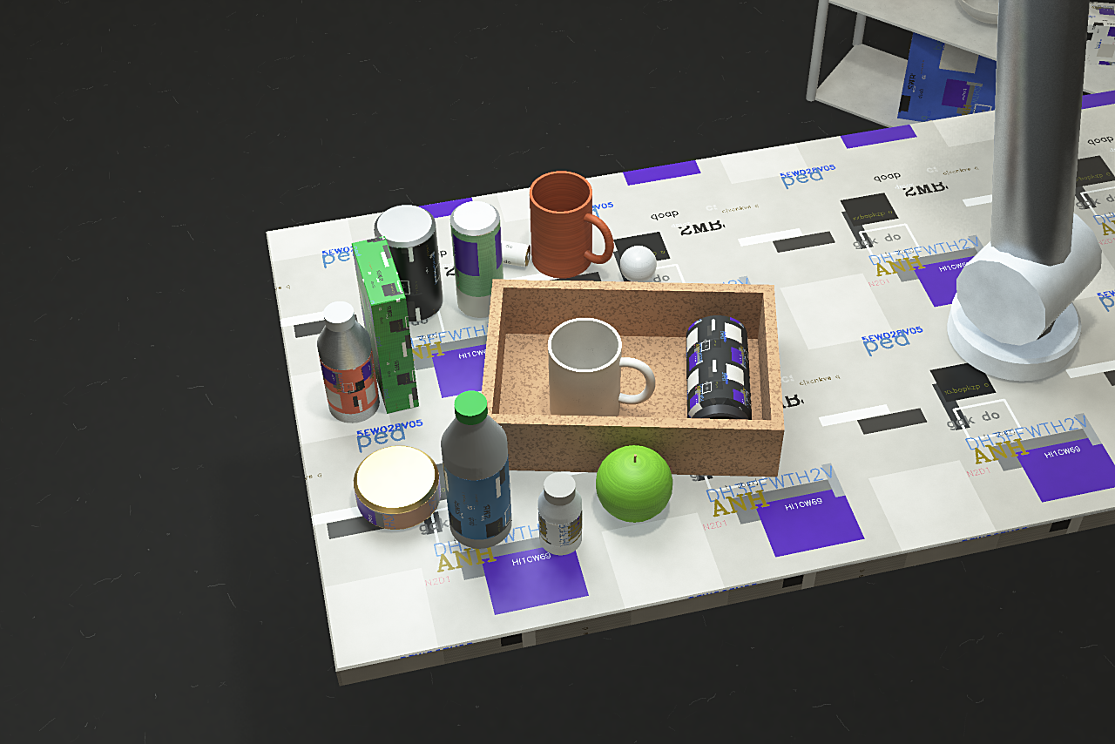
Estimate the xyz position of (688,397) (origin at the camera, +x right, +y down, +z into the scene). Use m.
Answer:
(0.134, 0.026, 1.590)

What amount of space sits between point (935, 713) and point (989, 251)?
765 millimetres

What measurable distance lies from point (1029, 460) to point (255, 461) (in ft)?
4.071

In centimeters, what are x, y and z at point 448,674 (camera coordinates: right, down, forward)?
(-15.0, 41.6, 213.5)

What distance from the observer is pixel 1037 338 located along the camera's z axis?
1648 millimetres

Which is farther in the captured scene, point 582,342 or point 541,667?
point 541,667

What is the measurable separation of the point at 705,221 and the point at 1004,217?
0.388 meters

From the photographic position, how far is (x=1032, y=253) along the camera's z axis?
1.561 m

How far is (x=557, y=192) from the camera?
1760 millimetres

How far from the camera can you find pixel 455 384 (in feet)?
5.462

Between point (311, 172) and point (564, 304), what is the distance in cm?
128.1

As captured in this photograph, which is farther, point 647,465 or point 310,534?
point 310,534

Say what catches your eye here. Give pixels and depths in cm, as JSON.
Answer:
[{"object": "can", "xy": [397, 487], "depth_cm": 153.0}]

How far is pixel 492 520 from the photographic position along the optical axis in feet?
4.900

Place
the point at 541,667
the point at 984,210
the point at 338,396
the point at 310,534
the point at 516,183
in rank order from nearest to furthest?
the point at 338,396 → the point at 984,210 → the point at 541,667 → the point at 310,534 → the point at 516,183

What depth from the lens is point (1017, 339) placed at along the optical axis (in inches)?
63.53

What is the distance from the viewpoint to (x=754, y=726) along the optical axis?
2.077m

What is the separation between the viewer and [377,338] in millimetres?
1551
